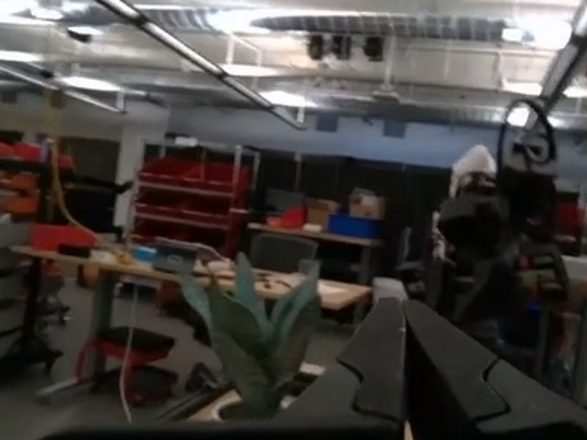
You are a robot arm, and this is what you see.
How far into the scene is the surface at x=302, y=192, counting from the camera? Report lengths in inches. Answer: about 202.9 in
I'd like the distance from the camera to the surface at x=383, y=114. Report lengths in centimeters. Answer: about 516.7 cm
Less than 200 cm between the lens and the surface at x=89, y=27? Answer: no
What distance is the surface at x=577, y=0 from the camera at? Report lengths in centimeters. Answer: about 310.6 cm
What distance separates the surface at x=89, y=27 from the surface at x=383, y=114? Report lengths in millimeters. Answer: about 2857 mm
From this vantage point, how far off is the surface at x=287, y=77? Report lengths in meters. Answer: about 4.898 m
